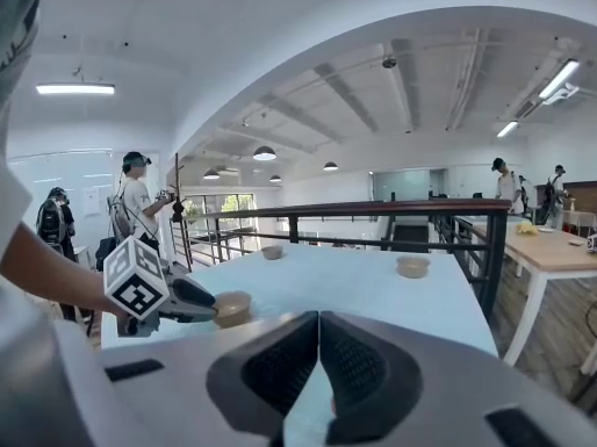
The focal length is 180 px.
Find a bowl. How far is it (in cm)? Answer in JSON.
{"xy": [411, 266], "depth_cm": 53.3}
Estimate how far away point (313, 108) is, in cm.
435.0
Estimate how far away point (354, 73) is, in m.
3.02
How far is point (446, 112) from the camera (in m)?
3.96
